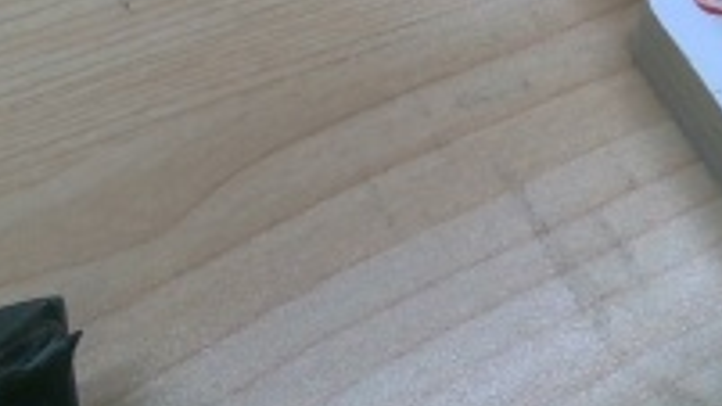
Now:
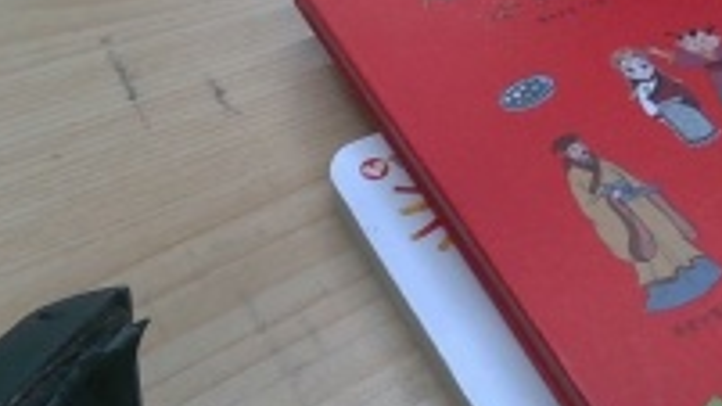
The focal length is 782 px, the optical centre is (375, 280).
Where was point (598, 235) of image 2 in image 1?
out of view
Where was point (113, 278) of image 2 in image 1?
[313, 138]
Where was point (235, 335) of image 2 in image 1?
[502, 240]
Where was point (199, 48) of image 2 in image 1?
out of view
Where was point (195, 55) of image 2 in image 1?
out of view
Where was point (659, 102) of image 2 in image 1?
out of view
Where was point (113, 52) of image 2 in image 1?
out of view
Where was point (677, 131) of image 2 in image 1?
out of view
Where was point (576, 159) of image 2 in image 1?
out of view
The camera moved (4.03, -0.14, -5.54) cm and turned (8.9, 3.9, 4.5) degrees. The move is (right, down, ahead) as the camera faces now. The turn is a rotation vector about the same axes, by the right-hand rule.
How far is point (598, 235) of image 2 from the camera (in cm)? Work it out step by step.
In image 1: out of view, so can't triangulate
Depth ≈ 15.5 cm
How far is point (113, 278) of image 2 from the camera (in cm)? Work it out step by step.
In image 1: (313, 138)
Lens distortion: small
Without the rotation = (313, 138) rotated by (-8.9, -3.9, -4.5) degrees = (254, 268)
Parallax in x = 254 − 113 = 141 px
Pixels from centre = 254 − 375 = -121 px
Depth = (focal length × move right − pixels from centre × move ahead) / parallax = (782 × 4.03 − (-121) × (-5.54)) / 141 = (3151.46 − 670.34) / 141 = 2481.12 / 141 = 17.6 cm
